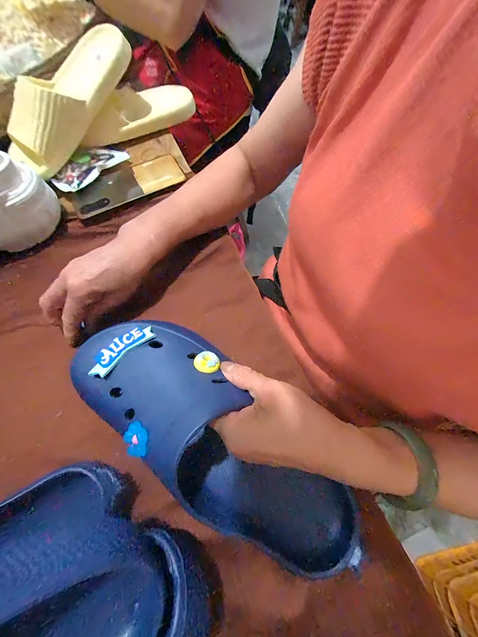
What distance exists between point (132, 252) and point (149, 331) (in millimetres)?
90

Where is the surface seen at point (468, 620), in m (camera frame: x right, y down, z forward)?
(0.467, 0.616, 0.540)

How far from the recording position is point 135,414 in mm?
219

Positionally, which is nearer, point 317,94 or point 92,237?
point 317,94

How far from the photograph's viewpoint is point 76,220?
14.75 inches

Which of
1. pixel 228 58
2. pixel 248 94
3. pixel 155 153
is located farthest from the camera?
pixel 248 94

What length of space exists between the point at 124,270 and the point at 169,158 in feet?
0.789

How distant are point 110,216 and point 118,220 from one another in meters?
0.012

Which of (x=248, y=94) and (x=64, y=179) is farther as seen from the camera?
(x=248, y=94)

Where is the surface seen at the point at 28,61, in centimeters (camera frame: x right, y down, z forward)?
(-31.3, -38.1, 39.0)

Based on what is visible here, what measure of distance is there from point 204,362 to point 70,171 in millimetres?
346

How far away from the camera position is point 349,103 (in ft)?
0.609

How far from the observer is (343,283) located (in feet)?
0.710

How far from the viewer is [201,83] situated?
519mm

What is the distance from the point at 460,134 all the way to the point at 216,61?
0.563 m

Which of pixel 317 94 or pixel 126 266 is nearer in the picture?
pixel 317 94

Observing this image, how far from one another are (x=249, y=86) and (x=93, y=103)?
414 millimetres

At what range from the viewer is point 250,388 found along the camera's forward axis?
0.211m

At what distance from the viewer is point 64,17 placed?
472mm

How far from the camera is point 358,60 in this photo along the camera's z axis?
173mm

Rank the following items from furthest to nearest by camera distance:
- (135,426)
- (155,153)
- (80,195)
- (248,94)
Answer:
(248,94) → (155,153) → (80,195) → (135,426)

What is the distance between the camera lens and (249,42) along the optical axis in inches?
20.74

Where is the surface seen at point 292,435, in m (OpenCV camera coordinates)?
(0.038, 0.082, 0.185)
